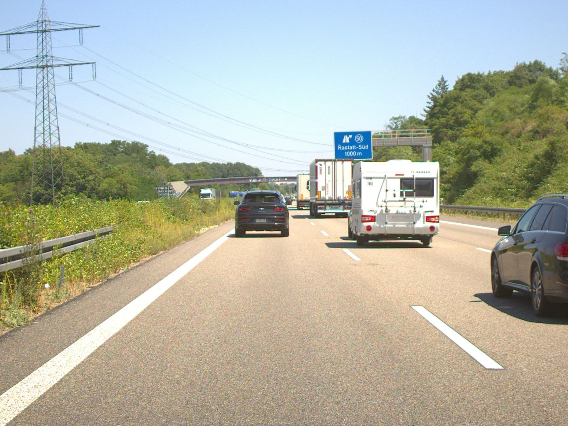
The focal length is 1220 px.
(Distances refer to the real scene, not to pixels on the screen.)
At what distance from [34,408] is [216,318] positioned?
20.8ft

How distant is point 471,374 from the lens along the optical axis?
1029cm

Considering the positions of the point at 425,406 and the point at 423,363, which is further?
the point at 423,363

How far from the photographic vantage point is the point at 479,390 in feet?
30.9

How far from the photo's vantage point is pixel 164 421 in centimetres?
821

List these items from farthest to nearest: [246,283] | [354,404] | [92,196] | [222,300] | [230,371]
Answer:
[92,196]
[246,283]
[222,300]
[230,371]
[354,404]

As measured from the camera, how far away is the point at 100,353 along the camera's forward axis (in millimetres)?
11767

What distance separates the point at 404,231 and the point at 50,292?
731 inches

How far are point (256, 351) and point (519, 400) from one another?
11.9 ft

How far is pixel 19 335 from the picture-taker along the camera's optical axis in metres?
13.4

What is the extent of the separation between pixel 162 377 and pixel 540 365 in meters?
3.38

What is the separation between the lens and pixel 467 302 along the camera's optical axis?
1701cm

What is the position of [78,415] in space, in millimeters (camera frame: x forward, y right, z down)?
(8460, -1428, 1399)

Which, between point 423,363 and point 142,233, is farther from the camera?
point 142,233

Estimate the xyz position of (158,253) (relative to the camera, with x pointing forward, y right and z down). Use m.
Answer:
(30.11, -3.11, 0.99)

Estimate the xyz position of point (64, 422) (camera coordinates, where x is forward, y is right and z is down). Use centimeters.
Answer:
(813, -147, 139)

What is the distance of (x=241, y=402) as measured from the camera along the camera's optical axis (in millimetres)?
9013

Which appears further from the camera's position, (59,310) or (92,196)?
(92,196)

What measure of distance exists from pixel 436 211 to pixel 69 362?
75.9ft

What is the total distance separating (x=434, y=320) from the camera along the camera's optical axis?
48.2ft

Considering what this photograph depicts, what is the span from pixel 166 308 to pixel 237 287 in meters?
3.68

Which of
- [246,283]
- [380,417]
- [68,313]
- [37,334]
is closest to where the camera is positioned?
[380,417]

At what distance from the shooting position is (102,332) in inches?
533
